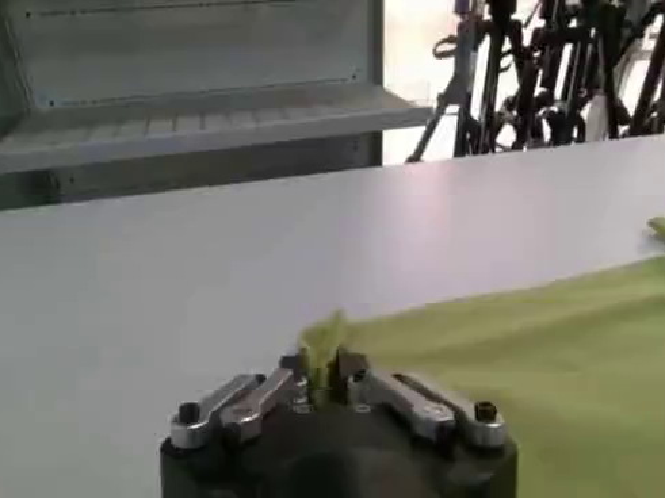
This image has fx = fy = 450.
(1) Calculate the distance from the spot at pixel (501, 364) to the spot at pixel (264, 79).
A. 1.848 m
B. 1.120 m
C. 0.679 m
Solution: B
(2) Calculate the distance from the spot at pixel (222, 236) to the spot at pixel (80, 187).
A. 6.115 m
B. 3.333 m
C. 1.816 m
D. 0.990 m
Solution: D
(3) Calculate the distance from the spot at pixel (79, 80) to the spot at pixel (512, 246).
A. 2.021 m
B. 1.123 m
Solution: B
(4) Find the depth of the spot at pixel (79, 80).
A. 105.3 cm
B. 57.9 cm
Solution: A
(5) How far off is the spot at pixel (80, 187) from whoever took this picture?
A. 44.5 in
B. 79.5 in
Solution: A
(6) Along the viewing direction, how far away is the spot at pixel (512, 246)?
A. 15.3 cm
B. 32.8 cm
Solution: B
